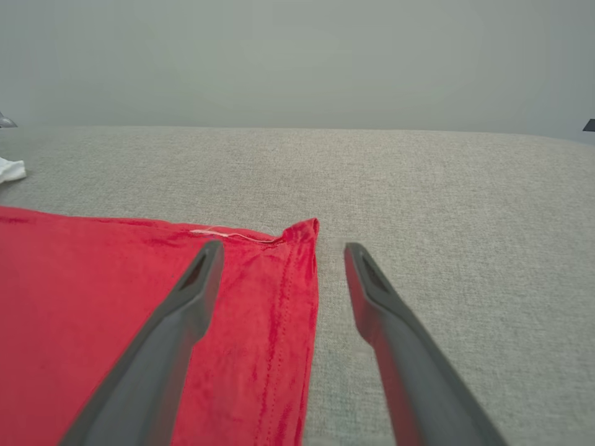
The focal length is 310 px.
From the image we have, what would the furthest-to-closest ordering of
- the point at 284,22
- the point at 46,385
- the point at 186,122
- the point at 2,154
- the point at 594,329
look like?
1. the point at 186,122
2. the point at 284,22
3. the point at 2,154
4. the point at 594,329
5. the point at 46,385

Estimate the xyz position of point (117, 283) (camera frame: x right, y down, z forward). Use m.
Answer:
(-0.114, 0.038, 0.183)

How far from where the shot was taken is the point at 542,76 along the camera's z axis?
0.413 meters

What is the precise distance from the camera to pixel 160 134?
335 millimetres

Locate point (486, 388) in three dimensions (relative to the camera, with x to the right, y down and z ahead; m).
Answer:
(0.088, 0.078, 0.148)

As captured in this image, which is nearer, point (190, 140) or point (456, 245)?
point (456, 245)

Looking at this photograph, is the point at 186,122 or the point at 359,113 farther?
the point at 186,122

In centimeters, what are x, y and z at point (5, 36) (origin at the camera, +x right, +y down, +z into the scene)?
(-53.2, -34.3, 48.9)

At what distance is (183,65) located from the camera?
47.7cm

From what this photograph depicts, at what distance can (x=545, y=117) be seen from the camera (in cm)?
45.2

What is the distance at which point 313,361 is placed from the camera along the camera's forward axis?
15.6 centimetres

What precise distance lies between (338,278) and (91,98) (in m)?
0.631

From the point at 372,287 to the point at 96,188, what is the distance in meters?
0.264

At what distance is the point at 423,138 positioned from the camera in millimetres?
312

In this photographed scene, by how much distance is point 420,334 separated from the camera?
74 mm

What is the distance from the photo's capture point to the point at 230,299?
6.93 inches

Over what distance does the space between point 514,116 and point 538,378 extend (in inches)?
16.93

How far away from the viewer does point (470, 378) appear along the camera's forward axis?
15.1 centimetres

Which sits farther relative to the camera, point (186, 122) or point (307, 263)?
point (186, 122)

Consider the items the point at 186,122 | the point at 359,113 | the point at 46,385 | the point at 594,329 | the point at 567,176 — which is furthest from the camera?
the point at 186,122

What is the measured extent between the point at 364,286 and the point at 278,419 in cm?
8.8

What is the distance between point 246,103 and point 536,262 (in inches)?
17.75

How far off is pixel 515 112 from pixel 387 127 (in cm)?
17.6
